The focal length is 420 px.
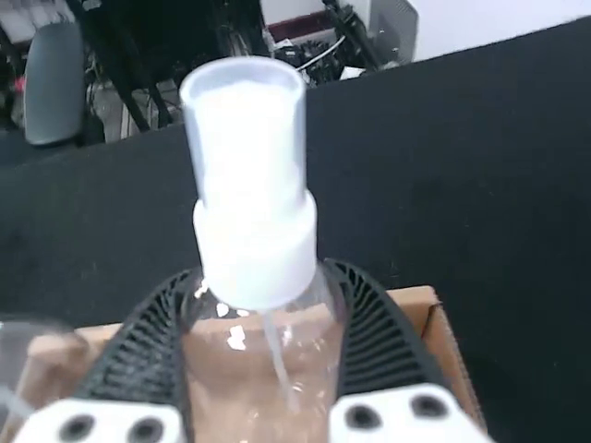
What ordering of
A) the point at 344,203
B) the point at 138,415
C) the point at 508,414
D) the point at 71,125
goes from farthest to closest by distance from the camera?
the point at 71,125
the point at 344,203
the point at 508,414
the point at 138,415

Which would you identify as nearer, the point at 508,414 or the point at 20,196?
the point at 508,414

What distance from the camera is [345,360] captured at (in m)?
0.094

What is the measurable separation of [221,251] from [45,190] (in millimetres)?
275

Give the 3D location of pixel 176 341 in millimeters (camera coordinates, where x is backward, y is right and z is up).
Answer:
(-99, -27, -29)

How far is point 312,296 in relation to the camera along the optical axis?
110mm

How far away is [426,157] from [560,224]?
0.088 meters

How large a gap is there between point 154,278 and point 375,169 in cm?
16.1

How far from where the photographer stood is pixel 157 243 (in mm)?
271

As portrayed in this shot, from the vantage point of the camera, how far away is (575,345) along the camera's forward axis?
7.91 inches

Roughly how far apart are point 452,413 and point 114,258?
0.238m

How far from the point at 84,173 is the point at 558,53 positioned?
1.226ft

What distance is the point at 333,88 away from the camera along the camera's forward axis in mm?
343

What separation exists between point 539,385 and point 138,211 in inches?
9.95

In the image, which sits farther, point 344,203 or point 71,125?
point 71,125

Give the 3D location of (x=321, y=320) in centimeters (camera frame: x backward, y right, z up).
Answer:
(-10.9, 0.8, -2.7)

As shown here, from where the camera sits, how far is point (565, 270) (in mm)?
224

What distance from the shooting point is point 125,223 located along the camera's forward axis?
283mm

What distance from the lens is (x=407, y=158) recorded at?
288 mm

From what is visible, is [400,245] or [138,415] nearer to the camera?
[138,415]

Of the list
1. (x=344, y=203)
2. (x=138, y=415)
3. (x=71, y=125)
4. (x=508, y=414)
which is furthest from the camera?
(x=71, y=125)

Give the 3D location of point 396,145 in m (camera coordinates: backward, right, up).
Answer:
(-0.296, 0.075, 0.050)

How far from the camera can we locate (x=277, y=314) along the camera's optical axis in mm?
107
